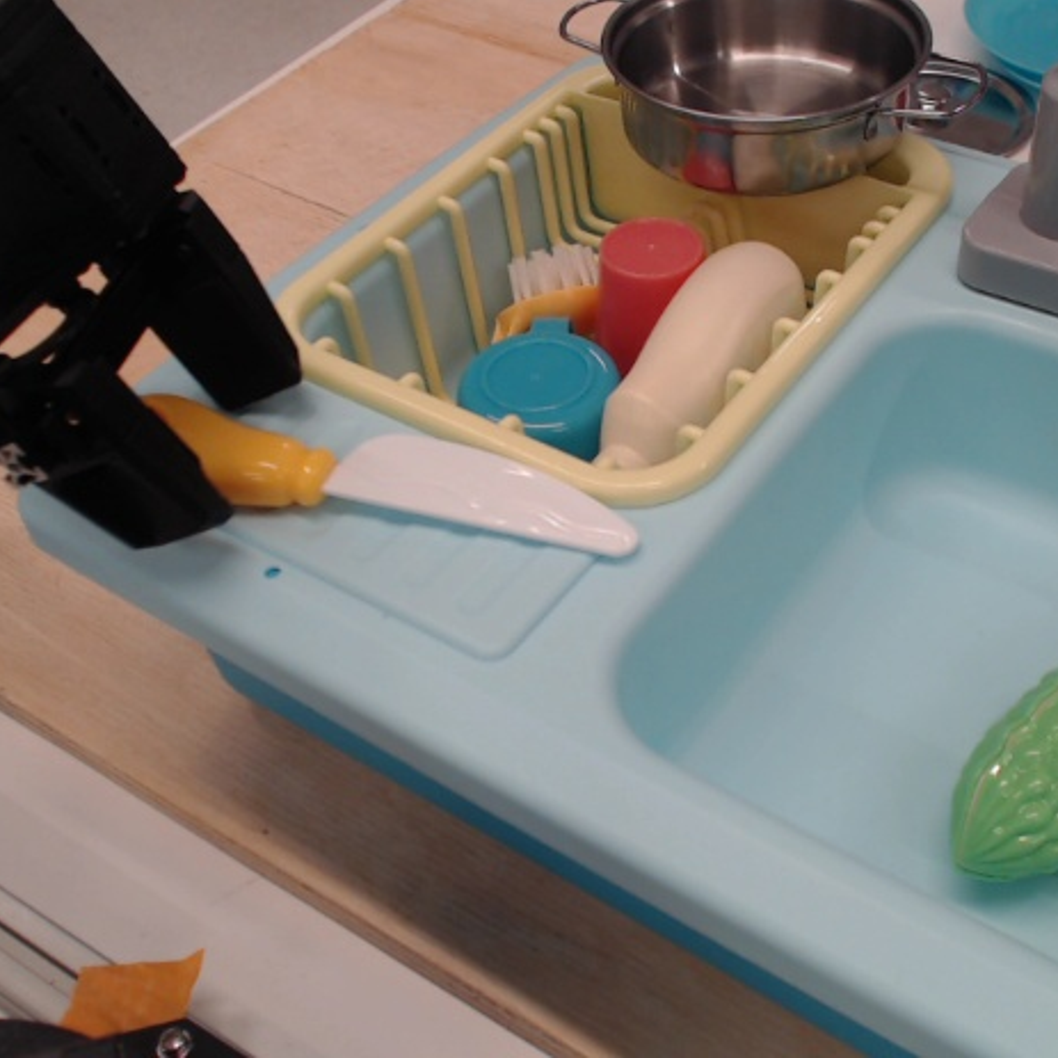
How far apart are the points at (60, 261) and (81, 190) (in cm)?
1.6
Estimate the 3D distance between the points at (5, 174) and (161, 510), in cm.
7.9
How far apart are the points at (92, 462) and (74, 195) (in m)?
0.060
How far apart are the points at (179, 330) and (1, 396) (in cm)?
7.2
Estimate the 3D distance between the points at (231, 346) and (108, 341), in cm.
4.7
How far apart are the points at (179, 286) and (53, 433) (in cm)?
6.9
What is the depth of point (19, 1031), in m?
0.269
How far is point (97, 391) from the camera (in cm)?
28.8
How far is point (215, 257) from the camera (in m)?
0.338
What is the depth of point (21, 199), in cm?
28.3
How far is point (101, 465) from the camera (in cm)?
30.8
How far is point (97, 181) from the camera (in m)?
0.279
